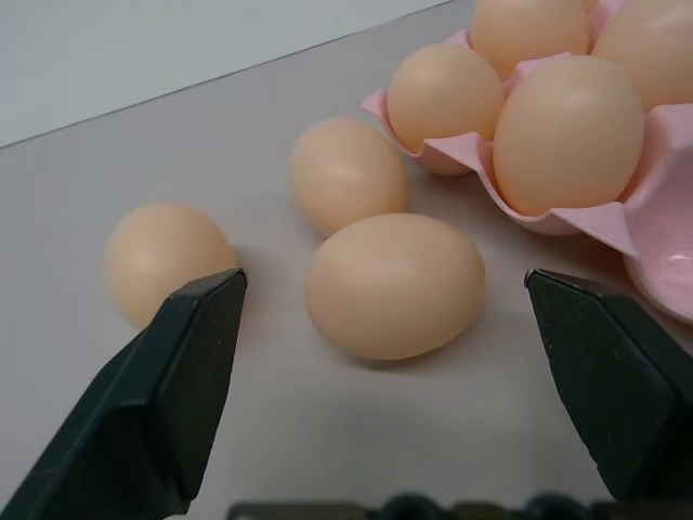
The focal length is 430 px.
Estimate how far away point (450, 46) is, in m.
0.14
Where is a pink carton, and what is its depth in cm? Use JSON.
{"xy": [648, 224], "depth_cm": 11.1}
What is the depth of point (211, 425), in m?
0.08
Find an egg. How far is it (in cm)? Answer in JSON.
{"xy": [395, 282], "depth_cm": 10.2}
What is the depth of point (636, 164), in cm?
10.9
